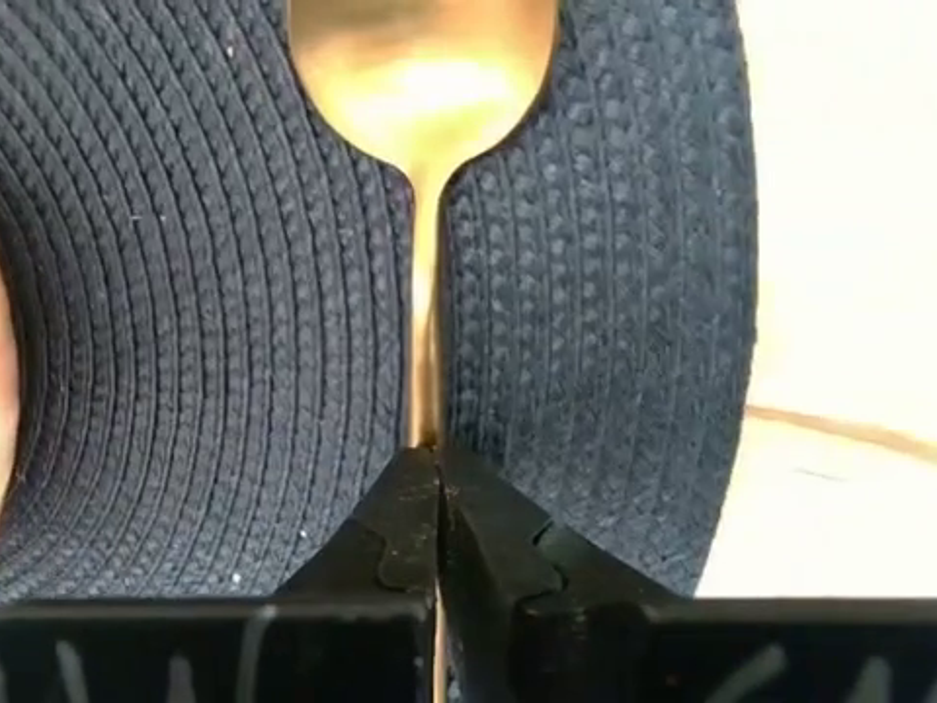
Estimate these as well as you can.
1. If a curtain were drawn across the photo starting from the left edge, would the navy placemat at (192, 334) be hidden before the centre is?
yes
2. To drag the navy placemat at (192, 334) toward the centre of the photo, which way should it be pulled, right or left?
right
